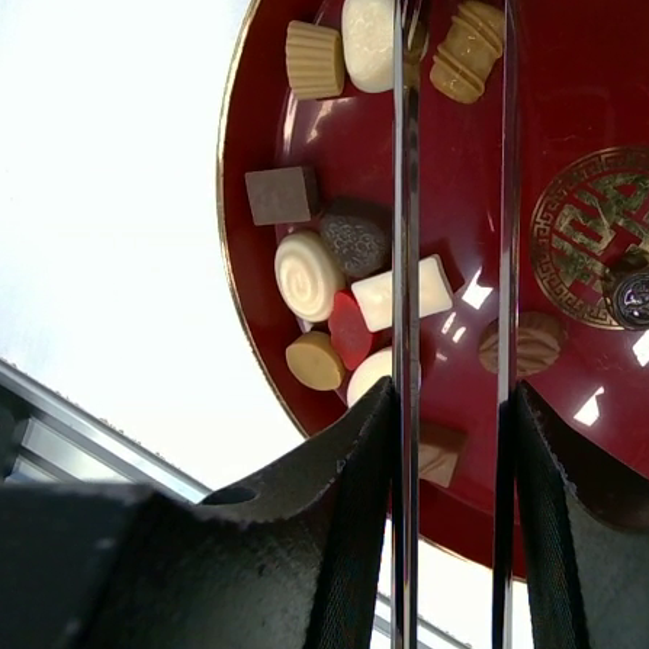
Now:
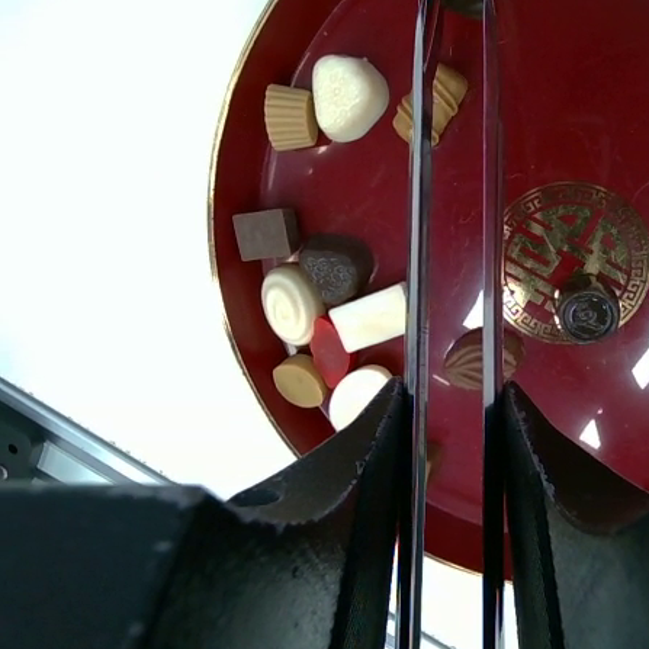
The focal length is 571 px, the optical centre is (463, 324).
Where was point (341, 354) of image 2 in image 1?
[363, 334]
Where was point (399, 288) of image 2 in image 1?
[433, 261]
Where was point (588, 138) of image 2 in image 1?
out of view
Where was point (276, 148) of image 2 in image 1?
[297, 96]
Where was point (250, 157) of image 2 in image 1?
[267, 106]
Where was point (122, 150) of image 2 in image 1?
[116, 94]
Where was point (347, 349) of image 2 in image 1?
[370, 327]
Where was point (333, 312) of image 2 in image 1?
[356, 286]
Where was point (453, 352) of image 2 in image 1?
[489, 334]
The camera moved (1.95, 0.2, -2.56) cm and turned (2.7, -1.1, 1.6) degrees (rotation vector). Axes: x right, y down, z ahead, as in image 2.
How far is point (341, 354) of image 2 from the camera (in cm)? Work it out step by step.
In image 1: (363, 334)
Lens distortion: small
With the camera's turn undone = (363, 334) rotated by (-2.7, 1.1, -1.6) degrees = (375, 364)
Disparity in x = 375 − 341 = 34 px
Pixels from centre = 375 − 463 = -88 px
Depth = (focal length × move right − pixels from centre × move ahead) / disparity = (571 × 1.95 − (-88) × (-2.56)) / 34 = (1113.45 − 225.28) / 34 = 888.17 / 34 = 26.1 cm
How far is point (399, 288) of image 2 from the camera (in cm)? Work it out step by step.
In image 1: (433, 261)
Lens distortion: small
With the camera's turn undone = (433, 261) rotated by (-2.7, 1.1, -1.6) degrees = (443, 289)
Disparity in x = 443 − 399 = 44 px
Pixels from centre = 443 − 463 = -20 px
Depth = (focal length × move right − pixels from centre × move ahead) / disparity = (571 × 1.95 − (-20) × (-2.56)) / 44 = (1113.45 − 51.2) / 44 = 1062.25 / 44 = 24.1 cm
